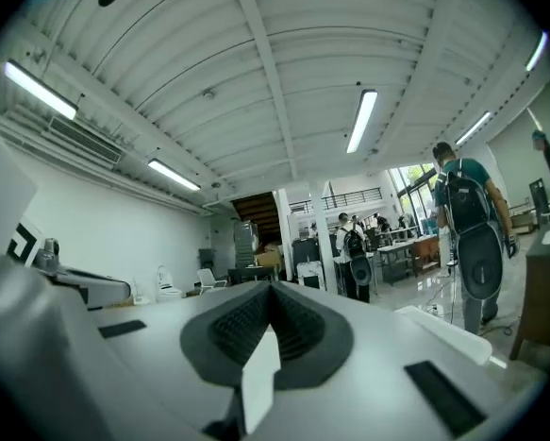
The estimated depth of the staircase at x=258, y=210 from the camera is 4.2 m.
Along the optical axis, the spot at pixel x=273, y=210 is offset behind the spot at pixel x=173, y=291 by 1.8 m.
The actual distance between the staircase at x=258, y=210 and the spot at pixel x=246, y=251 is close to 1.3 m.
Straight-line distance, the spot at pixel x=275, y=253 to the spot at pixel x=173, y=291: 2.3 m.
The distance between the lens and the spot at pixel x=226, y=183 is 3.2 m.
Depth-wise, the spot at pixel x=246, y=251 exceeds the spot at pixel x=332, y=279 by 0.8 m.
Seen from the camera, the spot at pixel x=286, y=244 lies at a depth of 3.3 m.
distance from the spot at pixel x=226, y=183 to the spot at pixel x=273, y=210 is roughly 1.6 m
